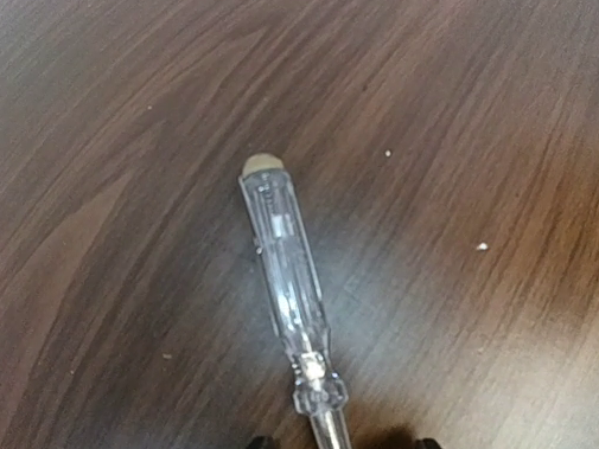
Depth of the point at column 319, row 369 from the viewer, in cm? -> 9.7 cm
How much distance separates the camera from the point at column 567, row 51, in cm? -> 14.0 cm
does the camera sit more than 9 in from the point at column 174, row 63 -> no
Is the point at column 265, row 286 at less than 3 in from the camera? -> no
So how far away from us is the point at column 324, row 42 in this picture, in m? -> 0.151 m
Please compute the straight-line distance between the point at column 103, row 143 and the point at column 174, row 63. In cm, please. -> 4.5 cm
